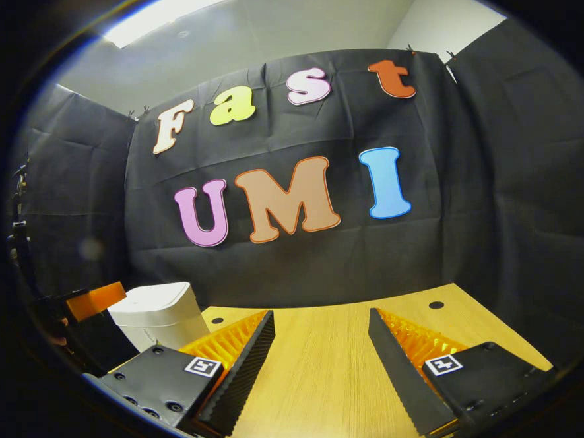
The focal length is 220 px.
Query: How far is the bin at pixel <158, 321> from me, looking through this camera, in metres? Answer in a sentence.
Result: The bin at pixel <158, 321> is at a depth of 0.337 m.
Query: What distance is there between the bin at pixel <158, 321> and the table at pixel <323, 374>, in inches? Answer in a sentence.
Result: The Euclidean distance from the bin at pixel <158, 321> to the table at pixel <323, 374> measures 16.4 in.
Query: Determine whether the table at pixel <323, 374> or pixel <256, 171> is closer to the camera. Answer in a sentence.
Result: Of the table at pixel <323, 374> and pixel <256, 171>, the lower depth value goes to the table at pixel <323, 374>.
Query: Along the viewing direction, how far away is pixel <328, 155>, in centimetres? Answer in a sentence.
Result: The distance between the lens and pixel <328, 155> is 78.8 cm.
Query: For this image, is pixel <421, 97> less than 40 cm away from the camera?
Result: no
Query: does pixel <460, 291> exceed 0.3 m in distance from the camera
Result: yes
